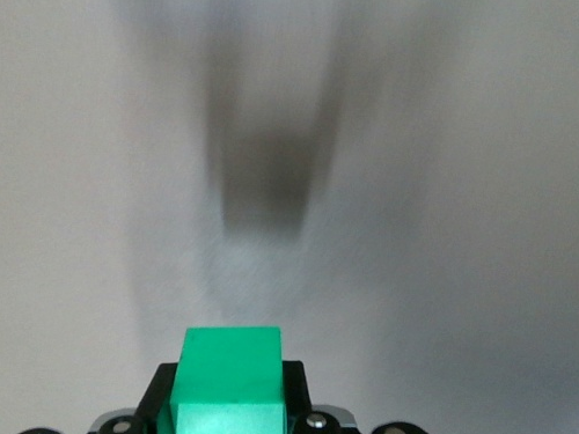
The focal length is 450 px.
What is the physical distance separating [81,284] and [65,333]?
0.04 meters

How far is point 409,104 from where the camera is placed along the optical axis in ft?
0.60

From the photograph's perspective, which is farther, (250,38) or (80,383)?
(80,383)

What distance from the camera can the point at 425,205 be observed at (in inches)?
8.06

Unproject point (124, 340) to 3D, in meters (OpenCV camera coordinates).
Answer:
(-0.092, 0.069, 0.242)

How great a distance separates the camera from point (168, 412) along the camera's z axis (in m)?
0.13

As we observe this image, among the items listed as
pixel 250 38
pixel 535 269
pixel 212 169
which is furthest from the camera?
pixel 535 269

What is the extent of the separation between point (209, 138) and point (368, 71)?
0.07m

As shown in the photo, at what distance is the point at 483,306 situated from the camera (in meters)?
0.23

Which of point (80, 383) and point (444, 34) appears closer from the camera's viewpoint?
point (444, 34)

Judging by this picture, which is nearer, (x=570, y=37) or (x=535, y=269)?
(x=570, y=37)

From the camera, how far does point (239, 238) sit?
0.694ft

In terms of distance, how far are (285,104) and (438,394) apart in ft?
0.63

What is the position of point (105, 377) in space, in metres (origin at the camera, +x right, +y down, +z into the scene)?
(-0.108, 0.095, 0.256)

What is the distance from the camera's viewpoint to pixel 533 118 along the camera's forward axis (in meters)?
0.19

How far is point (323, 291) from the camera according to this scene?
22.7 cm

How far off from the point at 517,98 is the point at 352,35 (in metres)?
0.07

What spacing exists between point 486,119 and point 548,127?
26 mm

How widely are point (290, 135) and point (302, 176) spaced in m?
0.02

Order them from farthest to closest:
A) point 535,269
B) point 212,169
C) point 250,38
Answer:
point 535,269 > point 212,169 > point 250,38

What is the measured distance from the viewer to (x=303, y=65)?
174mm

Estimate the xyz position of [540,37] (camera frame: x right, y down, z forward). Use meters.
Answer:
(0.093, -0.066, 0.172)

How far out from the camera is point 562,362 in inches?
9.98
